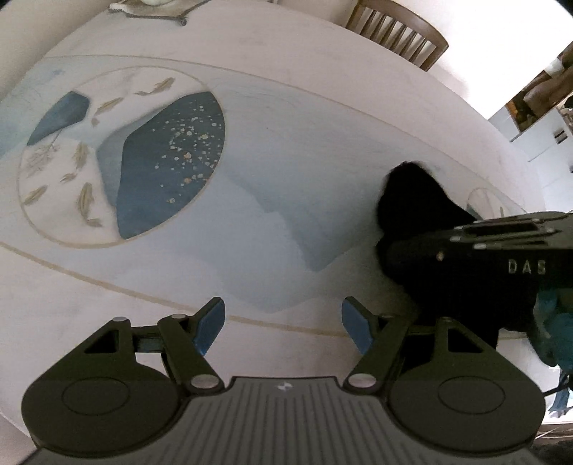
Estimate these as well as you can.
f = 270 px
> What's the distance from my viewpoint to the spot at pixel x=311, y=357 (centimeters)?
20.7 centimeters
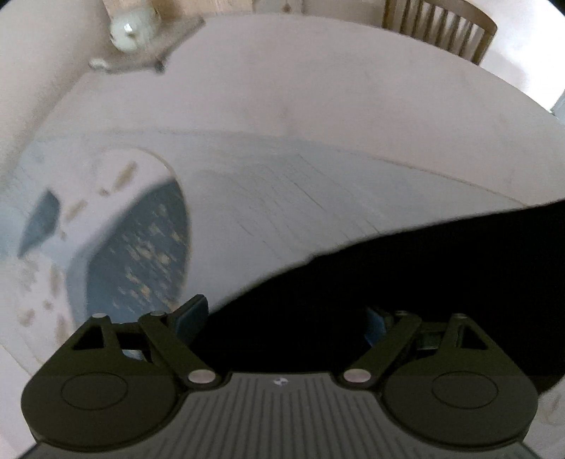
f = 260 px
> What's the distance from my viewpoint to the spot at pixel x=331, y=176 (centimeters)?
22.4 centimeters
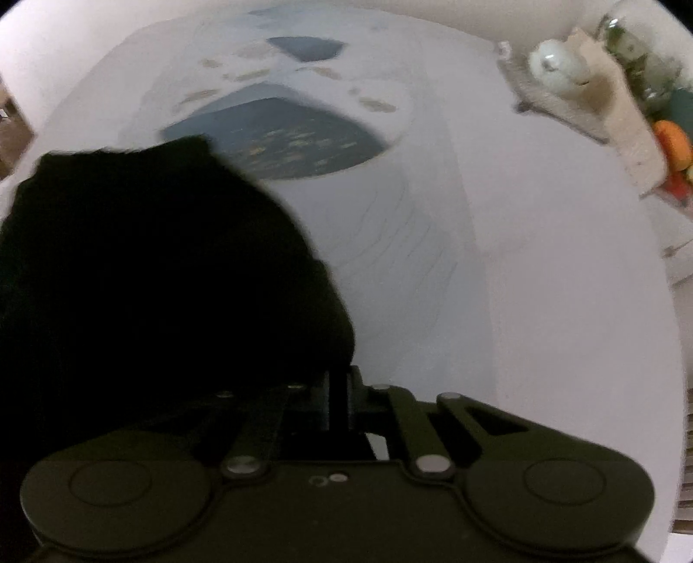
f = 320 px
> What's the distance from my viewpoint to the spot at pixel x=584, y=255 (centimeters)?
18.8 centimeters
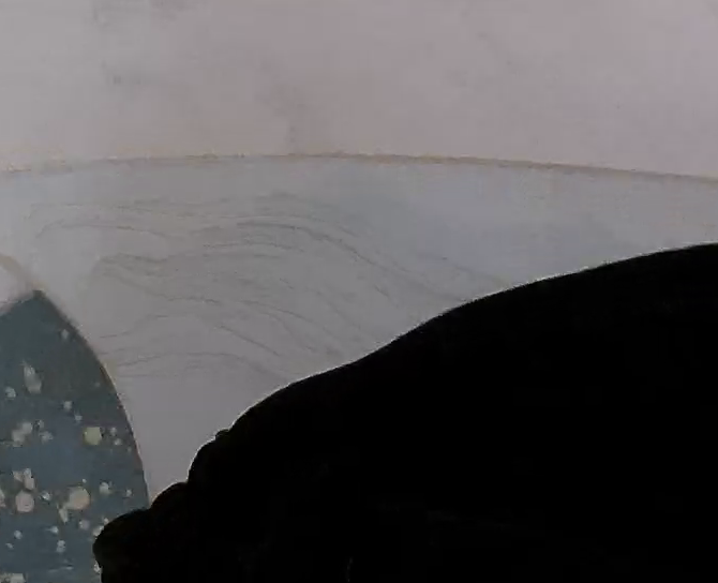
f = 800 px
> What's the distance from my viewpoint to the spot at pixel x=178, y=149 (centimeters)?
29.1 centimeters
